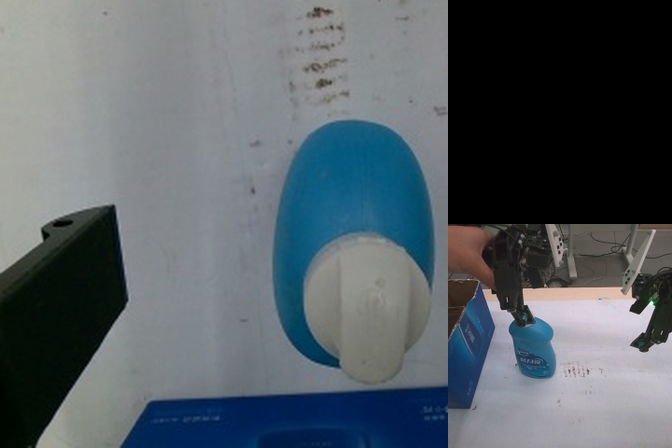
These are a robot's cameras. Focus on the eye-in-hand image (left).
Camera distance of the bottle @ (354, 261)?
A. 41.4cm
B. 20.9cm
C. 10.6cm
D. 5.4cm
C

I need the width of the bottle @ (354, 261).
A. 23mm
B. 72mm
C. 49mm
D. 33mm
C

